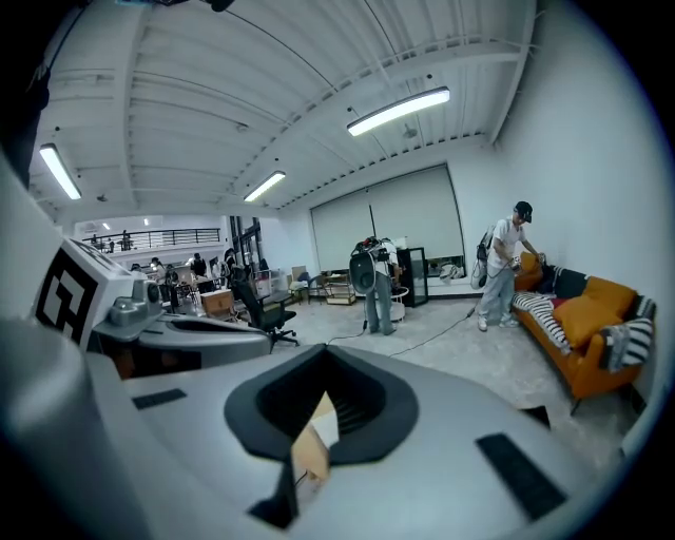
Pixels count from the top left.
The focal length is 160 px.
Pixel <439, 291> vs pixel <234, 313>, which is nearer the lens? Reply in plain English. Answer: It's pixel <439, 291>.
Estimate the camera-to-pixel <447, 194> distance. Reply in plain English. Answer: Looks like 2.39 m.
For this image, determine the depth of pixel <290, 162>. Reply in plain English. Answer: I'd estimate 2.46 m.
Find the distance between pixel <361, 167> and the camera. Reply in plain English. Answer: 2.96 m.
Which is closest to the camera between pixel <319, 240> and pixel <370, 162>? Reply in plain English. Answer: Closer: pixel <370, 162>
